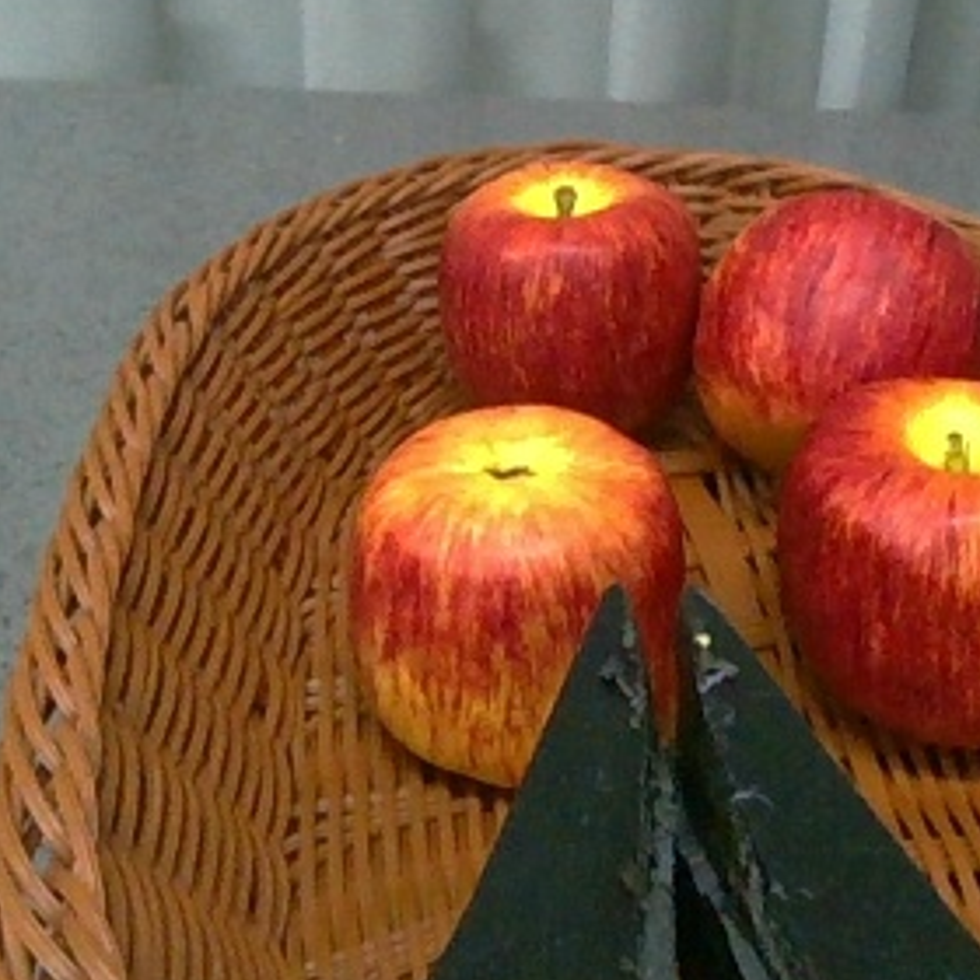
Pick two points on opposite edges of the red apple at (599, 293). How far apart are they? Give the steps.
Real size ≈ 6.4 cm
Edge pixels: (437, 271), (694, 307)
Size in pixels = √((694 − 437)² + (307 − 271)²) = 260 px
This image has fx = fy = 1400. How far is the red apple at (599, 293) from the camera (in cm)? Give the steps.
Depth = focal length × real size ÷ size in pixels = 1400 × 6.4 ÷ 260 = 34.5 cm
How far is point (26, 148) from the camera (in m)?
0.58
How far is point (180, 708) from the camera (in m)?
0.25
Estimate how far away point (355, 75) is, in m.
0.65
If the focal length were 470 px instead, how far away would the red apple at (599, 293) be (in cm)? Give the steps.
Depth = focal length × real size ÷ size in pixels = 470 × 6.4 ÷ 260 = 11.6 cm
